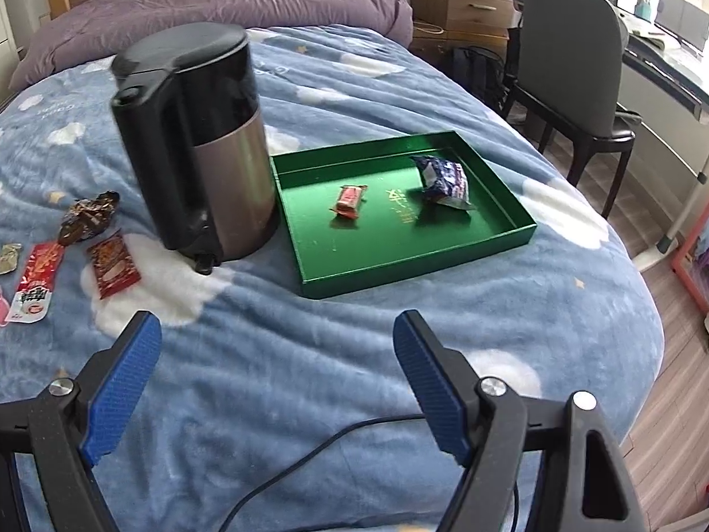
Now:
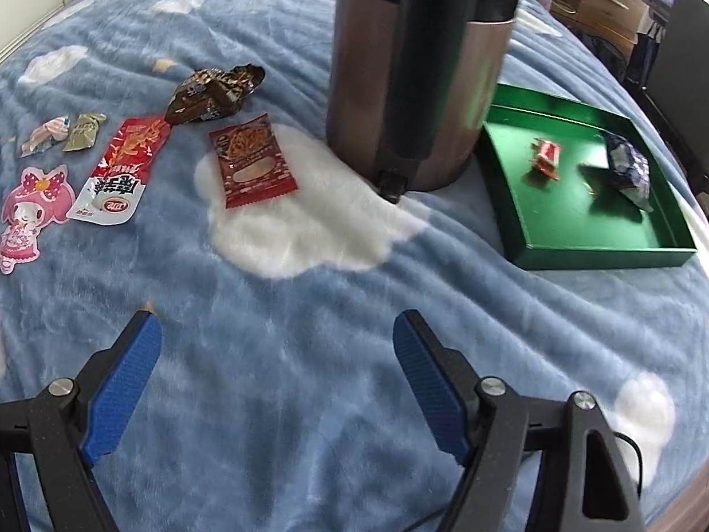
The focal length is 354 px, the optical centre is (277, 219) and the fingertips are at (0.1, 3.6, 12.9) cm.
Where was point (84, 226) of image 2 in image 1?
[18, 326]
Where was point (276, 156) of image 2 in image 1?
[126, 258]
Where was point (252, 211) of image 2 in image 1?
[116, 299]
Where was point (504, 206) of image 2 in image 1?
[294, 254]
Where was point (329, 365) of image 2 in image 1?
[166, 387]
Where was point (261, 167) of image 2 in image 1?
[118, 268]
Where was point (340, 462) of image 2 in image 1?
[184, 449]
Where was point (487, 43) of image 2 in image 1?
[236, 145]
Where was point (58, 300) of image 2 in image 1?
[9, 377]
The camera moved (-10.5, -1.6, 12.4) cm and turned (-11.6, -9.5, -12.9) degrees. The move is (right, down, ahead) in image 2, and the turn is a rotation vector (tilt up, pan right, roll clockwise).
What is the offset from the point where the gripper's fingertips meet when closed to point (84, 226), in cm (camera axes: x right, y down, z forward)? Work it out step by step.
In image 1: (18, 326)
Lens distortion: too large to triangulate
Depth by eye ≈ 26.9 cm
Right of the camera ≈ -16.4 cm
Down from the camera ≈ 0.6 cm
Offset = (right, down, depth) - fingertips = (-16.4, 0.6, 26.9) - (0.1, 3.6, 12.9) = (-16.5, -3.0, 14.0) cm
Would closing now pinch that exact spot? no
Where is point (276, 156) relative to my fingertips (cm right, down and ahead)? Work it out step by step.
In image 1: (126, 258)
Lens distortion: too large to triangulate
Depth by eye ≈ 27.8 cm
Right of the camera = (x - centre x) * depth / focal length = (276 - 277) * 27.8 / 354 = -0.1 cm
Down from the camera = (y - centre y) * depth / focal length = (156 - 219) * 27.8 / 354 = -4.9 cm
Offset = (right, down, depth) - fingertips = (-0.1, -4.9, 27.8) - (0.1, 3.6, 12.9) = (-0.2, -8.5, 14.9) cm
Would closing now pinch that exact spot? no
